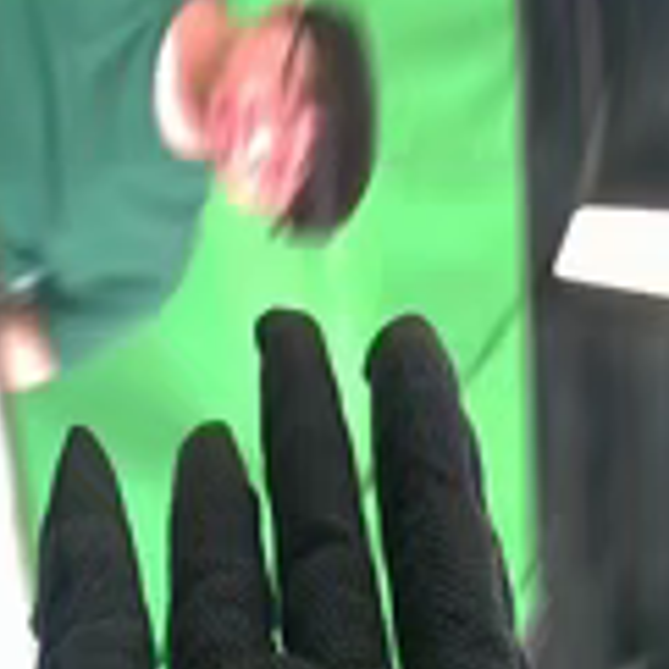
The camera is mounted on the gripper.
Prompt: What's the z-distance of the point at 633,124 from the camera?
Response: 1.97 m.

Prompt: Which of the two, the point at 461,52 or the point at 566,174, is further from the camera?
Response: The point at 566,174.

Prompt: Looking at this photo, what's the depth of the point at 494,24?
Response: 1.41 m.

Prompt: Quick one: depth of the point at 511,96?
Response: 1.41 m.

Prompt: How far away from the viewer does the point at 605,317 sit?
Response: 2.05 m.

Prompt: Please verify whether the lens is less than 0.7 m from the point at 140,395.
Response: No.

Prompt: Estimate the true distance between the point at 140,395 and the point at 633,124.
Response: 1.50 m.

Prompt: How far is the point at 566,174 away from the point at 494,24?
Response: 0.87 m.

